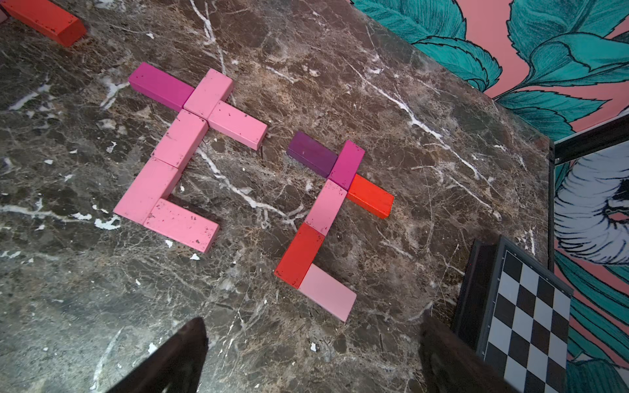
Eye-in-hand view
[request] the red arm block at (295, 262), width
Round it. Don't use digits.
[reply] three centimetres
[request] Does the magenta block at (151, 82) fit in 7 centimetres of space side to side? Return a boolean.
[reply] true
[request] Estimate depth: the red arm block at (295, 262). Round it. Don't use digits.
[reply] twenty-four centimetres
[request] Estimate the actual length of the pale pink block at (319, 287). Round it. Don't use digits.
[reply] six centimetres
